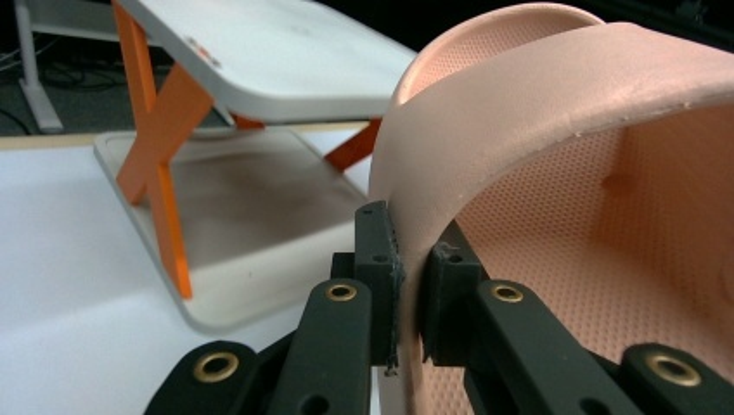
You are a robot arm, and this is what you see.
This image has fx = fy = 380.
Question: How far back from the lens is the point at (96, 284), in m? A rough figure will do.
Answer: 0.25 metres from the camera.

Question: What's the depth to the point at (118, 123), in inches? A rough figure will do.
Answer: 62 inches, roughly.

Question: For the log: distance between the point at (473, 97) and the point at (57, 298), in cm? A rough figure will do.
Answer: Approximately 28 centimetres.

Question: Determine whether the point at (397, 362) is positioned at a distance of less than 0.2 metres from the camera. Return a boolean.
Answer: true

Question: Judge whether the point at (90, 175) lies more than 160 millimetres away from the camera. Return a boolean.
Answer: true

